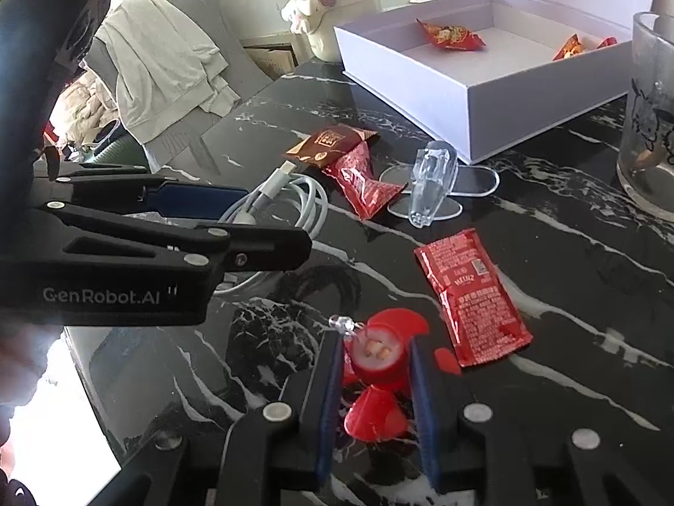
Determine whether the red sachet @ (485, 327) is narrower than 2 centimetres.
no
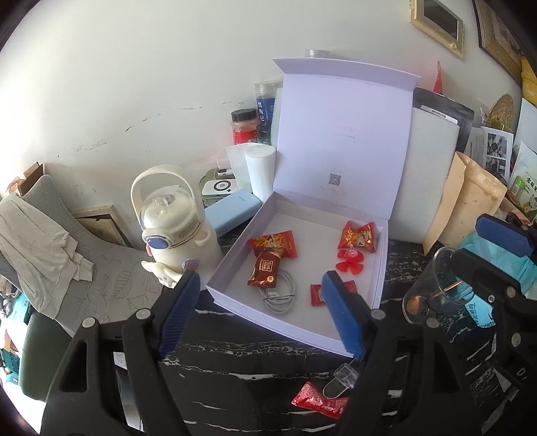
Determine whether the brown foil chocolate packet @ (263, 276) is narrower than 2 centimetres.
no
